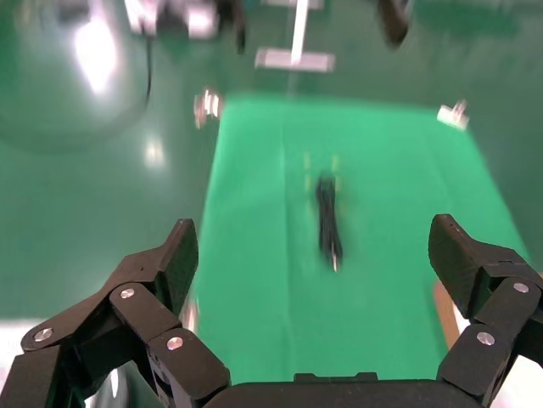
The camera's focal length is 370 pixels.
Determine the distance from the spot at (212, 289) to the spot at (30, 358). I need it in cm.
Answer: roughly 45.8 centimetres
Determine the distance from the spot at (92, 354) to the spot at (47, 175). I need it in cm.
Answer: roughly 61.2 centimetres
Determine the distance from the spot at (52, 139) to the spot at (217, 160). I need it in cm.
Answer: roughly 28.5 centimetres
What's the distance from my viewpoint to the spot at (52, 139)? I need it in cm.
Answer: It's 65.6 centimetres away.
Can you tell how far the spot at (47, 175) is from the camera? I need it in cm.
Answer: Depth: 61.1 centimetres.
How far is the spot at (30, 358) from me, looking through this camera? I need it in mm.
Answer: That's 81 millimetres.
